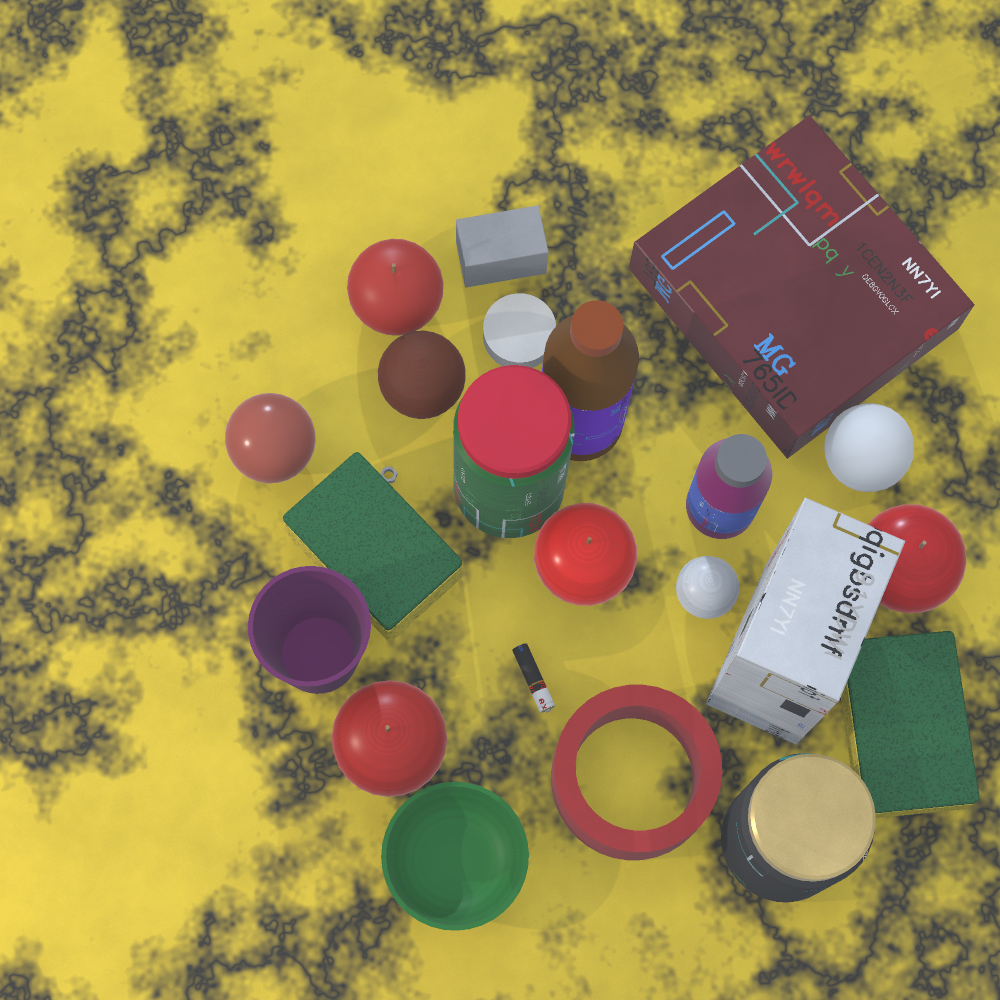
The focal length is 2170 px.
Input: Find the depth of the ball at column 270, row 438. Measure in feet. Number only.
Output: 4.5
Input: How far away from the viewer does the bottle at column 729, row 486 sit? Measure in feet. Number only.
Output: 4.3
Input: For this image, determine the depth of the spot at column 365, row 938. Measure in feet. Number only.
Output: 4.4
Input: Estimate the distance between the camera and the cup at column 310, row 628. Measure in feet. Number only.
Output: 4.5
